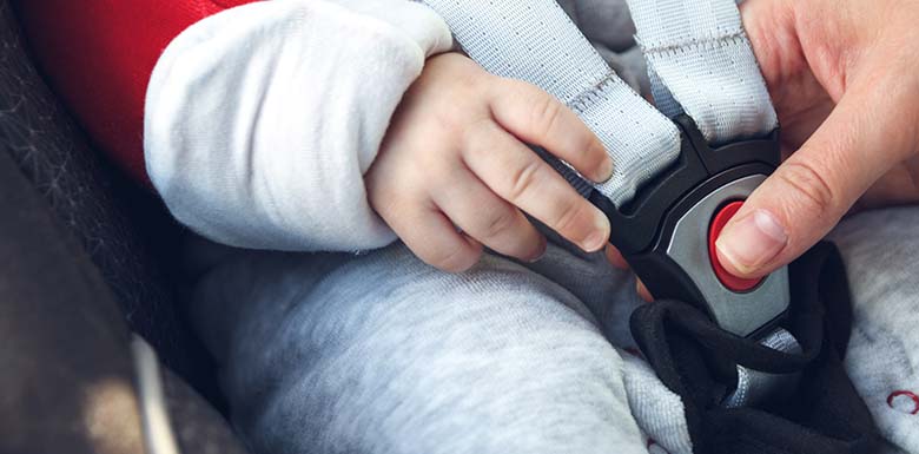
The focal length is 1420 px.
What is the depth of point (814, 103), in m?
0.517
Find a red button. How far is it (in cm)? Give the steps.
Pixel: (713, 254)
Edges: (721, 208), (734, 290)
Span in pixels = √((734 - 721)² + (290 - 208)²) = 83 px
Actual span ≈ 2.6 cm
Depth = focal length × actual span / span in pixels = 1420 × 2.6 / 83 = 44.5 cm
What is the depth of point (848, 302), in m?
0.475
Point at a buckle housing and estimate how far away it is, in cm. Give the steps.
Pixel: (686, 230)
Edges: (676, 117), (721, 327)
Span in pixels = √((721 - 676)² + (327 - 117)²) = 215 px
Actual span ≈ 6.7 cm
Depth = focal length × actual span / span in pixels = 1420 × 6.7 / 215 = 44.3 cm
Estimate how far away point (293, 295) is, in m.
0.479
